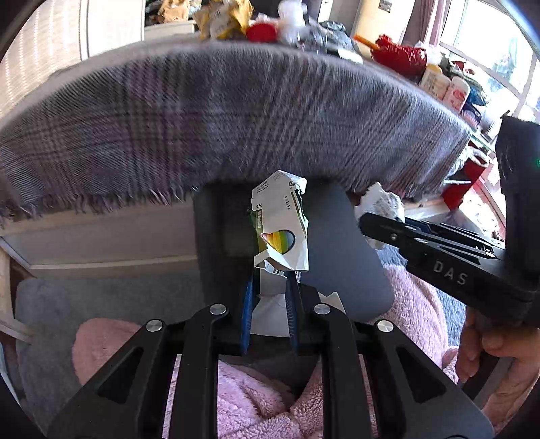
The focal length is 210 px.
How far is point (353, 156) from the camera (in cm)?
23.9
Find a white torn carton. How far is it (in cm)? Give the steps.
Location: (280, 223)
Opposite edges: (251, 221), (307, 220)
Apparent size = sqrt((307 - 251)^2 + (221 - 220)^2) = 56 px
Physical size ≈ 3.7 cm
Depth = focal length * physical size / apparent size = 210 * 3.7 / 56 = 13.9 cm
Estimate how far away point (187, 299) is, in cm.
35.2
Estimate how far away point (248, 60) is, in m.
0.120
